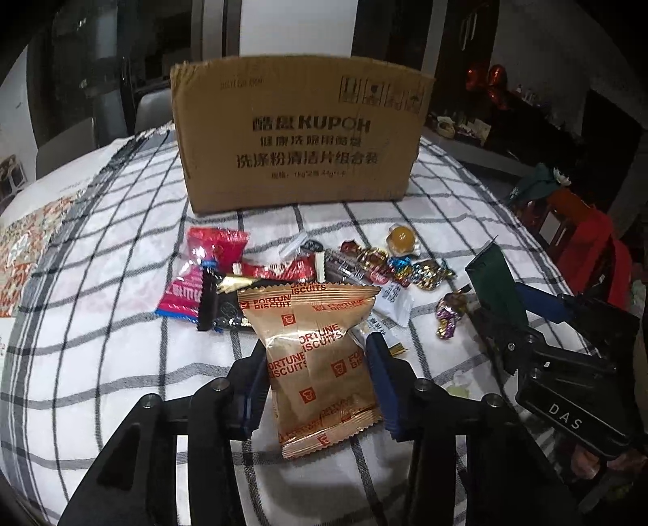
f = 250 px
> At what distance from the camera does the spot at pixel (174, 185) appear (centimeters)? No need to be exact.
27cm
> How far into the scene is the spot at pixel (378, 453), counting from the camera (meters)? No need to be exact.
0.11m
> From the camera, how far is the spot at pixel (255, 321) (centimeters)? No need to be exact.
11cm
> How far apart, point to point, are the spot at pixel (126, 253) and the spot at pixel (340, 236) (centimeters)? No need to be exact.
21cm
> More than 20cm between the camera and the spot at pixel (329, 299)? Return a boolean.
False
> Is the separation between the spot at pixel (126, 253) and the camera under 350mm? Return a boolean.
True
